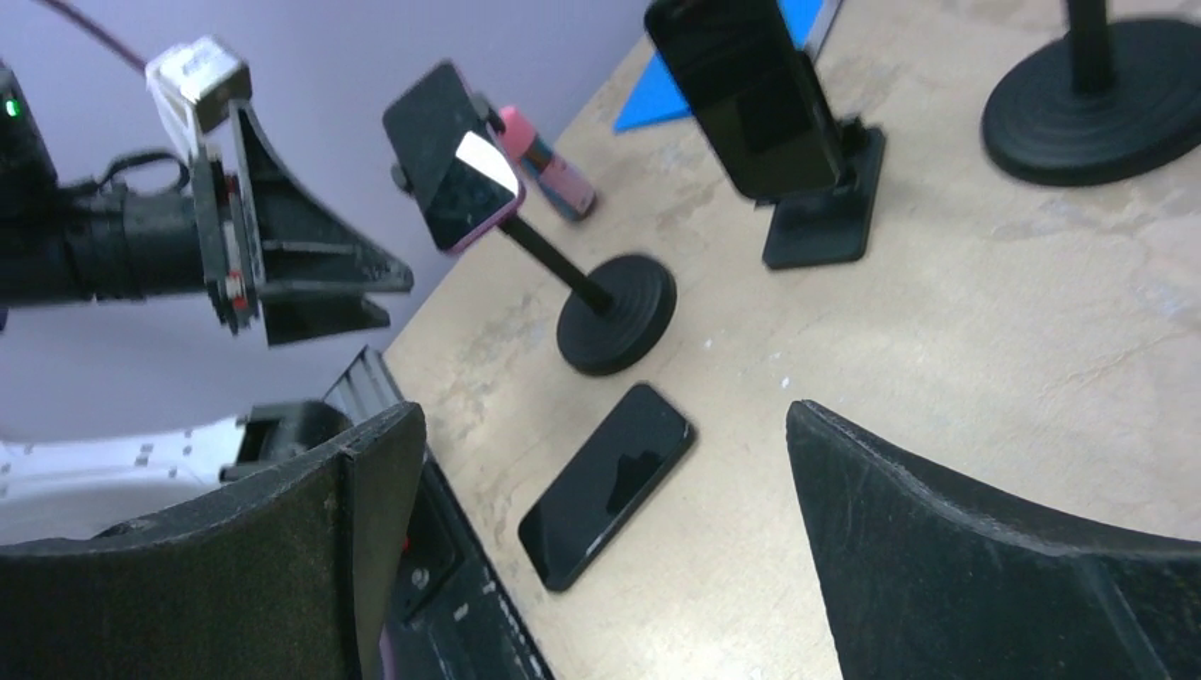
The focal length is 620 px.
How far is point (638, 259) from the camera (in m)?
0.505
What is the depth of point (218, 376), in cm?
68.7
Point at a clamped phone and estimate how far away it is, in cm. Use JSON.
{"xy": [458, 173], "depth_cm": 40.4}
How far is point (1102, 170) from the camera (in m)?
0.316
